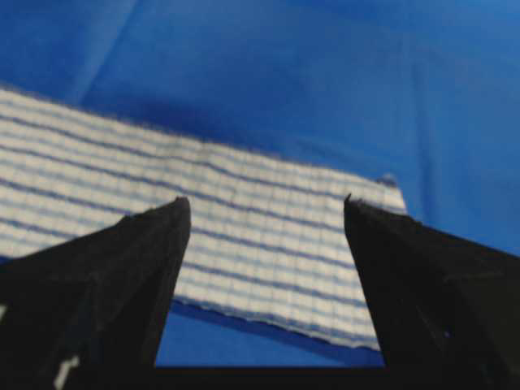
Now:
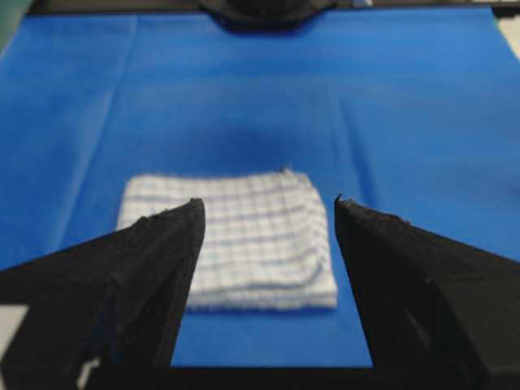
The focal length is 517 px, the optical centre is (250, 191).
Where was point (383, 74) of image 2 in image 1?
[463, 53]
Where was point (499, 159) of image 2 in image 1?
out of view
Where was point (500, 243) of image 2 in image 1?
out of view
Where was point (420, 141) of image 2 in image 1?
[495, 149]
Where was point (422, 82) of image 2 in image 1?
[508, 75]
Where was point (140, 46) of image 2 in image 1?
out of view
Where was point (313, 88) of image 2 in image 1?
[379, 50]
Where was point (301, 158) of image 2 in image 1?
[352, 137]
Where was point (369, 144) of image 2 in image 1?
[434, 138]
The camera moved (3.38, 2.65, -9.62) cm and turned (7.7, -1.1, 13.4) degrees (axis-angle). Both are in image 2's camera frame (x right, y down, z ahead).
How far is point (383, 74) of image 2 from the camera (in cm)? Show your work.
Same point in image 1: (463, 53)
Lens distortion: small
Without the rotation = (463, 53) rotated by (-7.7, 1.1, -13.4) degrees = (439, 79)
Disparity in x = 439 - 383 = 56 px
Pixels from centre = 439 - 250 = 189 px
Depth = (focal length * move right - pixels from centre * move ahead) / disparity = (517 * 3.38 - 189 * (-9.62)) / 56 = (1747.46 - (-1818.18)) / 56 = 3565.64 / 56 = 63.7 cm
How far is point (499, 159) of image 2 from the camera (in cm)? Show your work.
Same point in image 1: out of view, so can't triangulate
Depth ~ 51.3 cm
